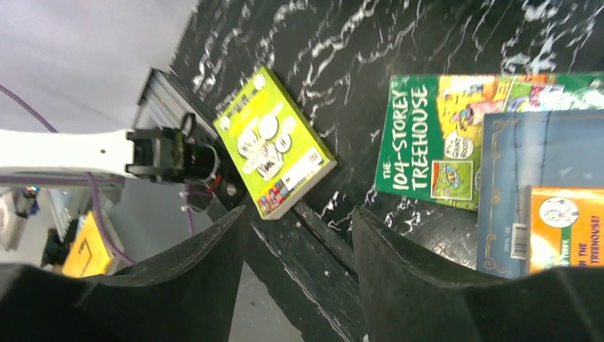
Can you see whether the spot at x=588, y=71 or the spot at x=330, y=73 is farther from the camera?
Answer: The spot at x=330, y=73
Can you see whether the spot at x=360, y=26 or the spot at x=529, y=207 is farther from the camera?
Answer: The spot at x=360, y=26
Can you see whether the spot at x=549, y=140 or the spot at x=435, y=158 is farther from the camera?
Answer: The spot at x=435, y=158
